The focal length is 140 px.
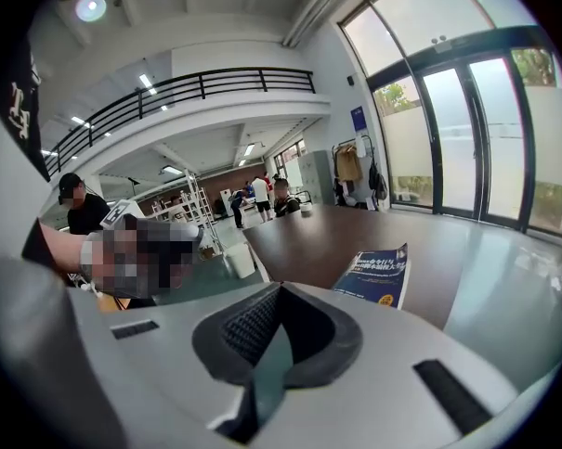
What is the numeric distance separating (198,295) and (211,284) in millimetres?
238

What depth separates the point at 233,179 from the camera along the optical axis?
579.4 cm

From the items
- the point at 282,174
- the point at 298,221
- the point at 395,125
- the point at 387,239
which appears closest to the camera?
the point at 387,239

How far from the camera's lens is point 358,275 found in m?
0.357

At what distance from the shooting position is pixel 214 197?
577.1 cm

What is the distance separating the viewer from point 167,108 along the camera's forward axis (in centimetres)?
170.7

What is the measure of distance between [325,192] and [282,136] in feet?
9.535

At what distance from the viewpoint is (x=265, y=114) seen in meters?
2.226

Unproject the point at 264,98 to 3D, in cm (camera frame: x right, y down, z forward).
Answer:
(-32.0, -236.1, 205.5)

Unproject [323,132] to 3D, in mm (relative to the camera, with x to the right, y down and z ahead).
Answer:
(1129, -2416, 3158)

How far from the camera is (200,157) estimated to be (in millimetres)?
4181

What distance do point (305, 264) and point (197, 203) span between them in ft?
7.883

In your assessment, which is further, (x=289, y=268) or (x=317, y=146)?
(x=317, y=146)

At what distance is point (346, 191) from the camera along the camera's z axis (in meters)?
2.851

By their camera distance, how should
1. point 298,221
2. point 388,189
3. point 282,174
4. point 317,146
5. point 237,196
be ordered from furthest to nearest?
point 282,174
point 237,196
point 317,146
point 388,189
point 298,221

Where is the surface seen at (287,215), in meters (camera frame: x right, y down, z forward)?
(0.059, -0.080, 1.262)

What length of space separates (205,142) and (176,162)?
49.12 inches

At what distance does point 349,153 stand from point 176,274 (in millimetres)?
3276

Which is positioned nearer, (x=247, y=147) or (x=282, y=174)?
(x=247, y=147)

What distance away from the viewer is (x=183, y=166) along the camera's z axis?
13.431ft

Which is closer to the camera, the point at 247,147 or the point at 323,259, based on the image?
the point at 323,259

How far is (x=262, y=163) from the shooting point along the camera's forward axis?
5.732 metres

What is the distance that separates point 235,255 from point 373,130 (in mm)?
3131
